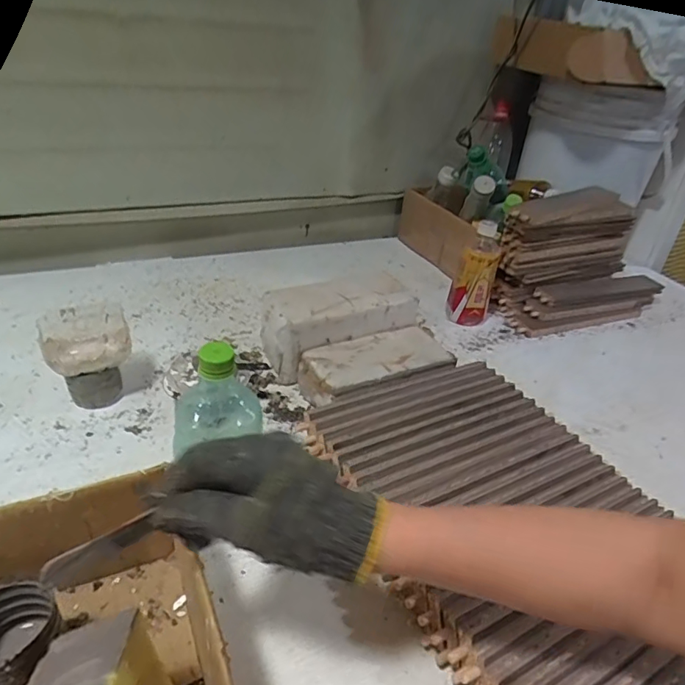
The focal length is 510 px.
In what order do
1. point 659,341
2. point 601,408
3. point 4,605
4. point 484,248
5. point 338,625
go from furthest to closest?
point 659,341 → point 484,248 → point 601,408 → point 338,625 → point 4,605

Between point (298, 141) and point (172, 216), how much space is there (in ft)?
0.998

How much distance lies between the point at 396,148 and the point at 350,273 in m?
0.315

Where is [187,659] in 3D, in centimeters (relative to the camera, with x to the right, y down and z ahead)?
(-12.6, 25.8, 41.6)

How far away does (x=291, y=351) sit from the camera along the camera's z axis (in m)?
0.708

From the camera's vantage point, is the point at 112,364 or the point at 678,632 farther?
the point at 112,364

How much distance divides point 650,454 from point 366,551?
58.9 centimetres

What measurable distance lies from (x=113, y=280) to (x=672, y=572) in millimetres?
912

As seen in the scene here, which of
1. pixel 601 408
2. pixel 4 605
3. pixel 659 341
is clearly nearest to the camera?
pixel 4 605

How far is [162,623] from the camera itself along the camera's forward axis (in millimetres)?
441

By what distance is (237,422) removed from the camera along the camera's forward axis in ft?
1.564

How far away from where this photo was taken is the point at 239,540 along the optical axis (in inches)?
11.54

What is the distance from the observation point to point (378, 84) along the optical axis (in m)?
0.984

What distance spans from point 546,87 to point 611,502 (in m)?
0.994

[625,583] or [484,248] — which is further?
[484,248]

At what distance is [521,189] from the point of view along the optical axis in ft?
3.915

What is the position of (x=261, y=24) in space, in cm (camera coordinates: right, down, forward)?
(-13.2, -51.6, 83.0)

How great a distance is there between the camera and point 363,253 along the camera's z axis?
47.23 inches

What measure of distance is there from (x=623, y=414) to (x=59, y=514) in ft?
2.462

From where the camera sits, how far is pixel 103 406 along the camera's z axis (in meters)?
0.662

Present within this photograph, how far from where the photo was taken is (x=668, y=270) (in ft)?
4.783

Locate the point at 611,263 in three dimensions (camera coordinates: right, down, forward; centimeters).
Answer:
(59.6, -17.5, 113.4)
